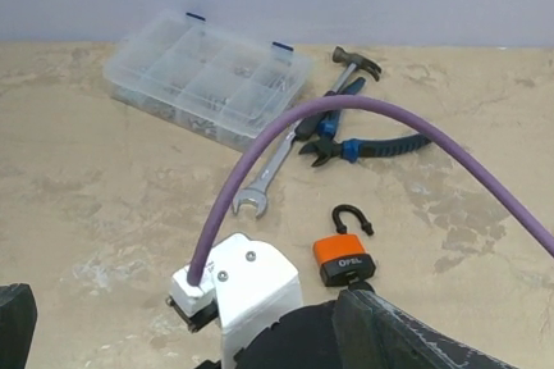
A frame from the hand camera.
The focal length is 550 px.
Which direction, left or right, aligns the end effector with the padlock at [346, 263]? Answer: To reach the padlock at [346, 263], the hand has to go right.
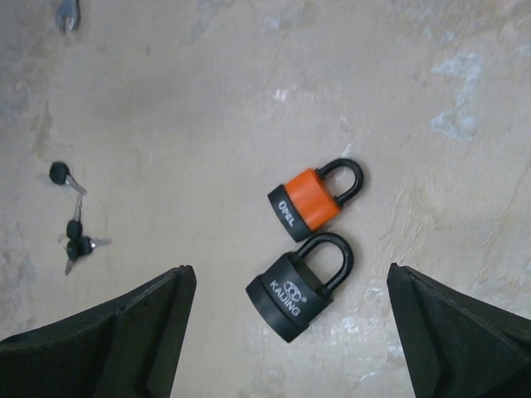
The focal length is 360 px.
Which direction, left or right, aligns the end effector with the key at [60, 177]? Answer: To reach the key at [60, 177], the hand has to go left.
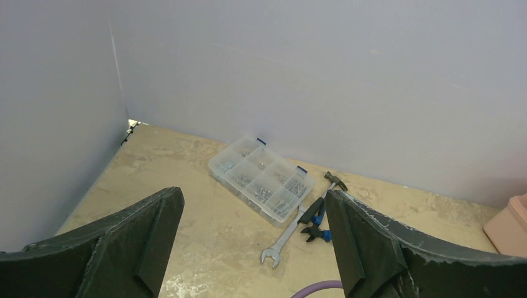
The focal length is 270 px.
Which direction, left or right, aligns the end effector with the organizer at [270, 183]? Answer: To reach the organizer at [270, 183], the hand has to go right.
